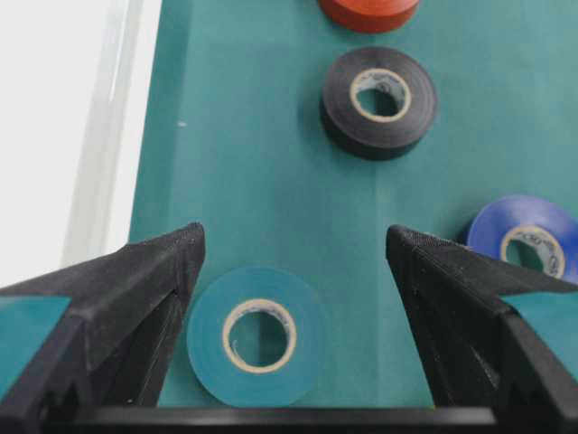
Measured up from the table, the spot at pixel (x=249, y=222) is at zero inches.
